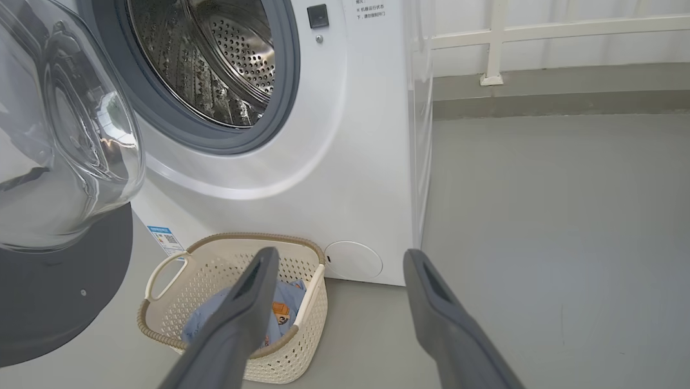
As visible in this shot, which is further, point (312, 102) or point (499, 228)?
point (499, 228)

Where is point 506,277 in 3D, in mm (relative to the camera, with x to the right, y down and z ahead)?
(279, 143, 563)

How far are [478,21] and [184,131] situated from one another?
0.953 m

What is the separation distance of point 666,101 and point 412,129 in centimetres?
97.5

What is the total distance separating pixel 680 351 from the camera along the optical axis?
418 millimetres

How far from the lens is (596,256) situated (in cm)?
56.7

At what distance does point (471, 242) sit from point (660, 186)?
1.397ft

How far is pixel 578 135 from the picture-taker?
0.888 metres

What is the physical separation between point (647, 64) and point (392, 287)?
1134 millimetres

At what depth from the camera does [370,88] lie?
1.179 ft

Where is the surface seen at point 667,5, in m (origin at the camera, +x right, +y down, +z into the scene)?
(0.878, -0.515, 0.869)

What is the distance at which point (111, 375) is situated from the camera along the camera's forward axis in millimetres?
524

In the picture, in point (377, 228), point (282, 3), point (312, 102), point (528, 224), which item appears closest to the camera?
point (282, 3)

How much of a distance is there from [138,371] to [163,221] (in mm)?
277

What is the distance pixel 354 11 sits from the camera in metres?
0.317

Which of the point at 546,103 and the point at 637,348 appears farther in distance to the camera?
the point at 546,103

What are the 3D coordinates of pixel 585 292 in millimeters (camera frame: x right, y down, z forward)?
(384, 156, 515)

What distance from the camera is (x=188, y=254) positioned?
0.559 metres

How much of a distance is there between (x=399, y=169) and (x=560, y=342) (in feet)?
1.130

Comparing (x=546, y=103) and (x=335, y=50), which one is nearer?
(x=335, y=50)

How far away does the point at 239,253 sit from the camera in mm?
600

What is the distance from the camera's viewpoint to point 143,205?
2.032 ft

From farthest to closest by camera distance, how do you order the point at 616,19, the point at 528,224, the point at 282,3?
1. the point at 616,19
2. the point at 528,224
3. the point at 282,3
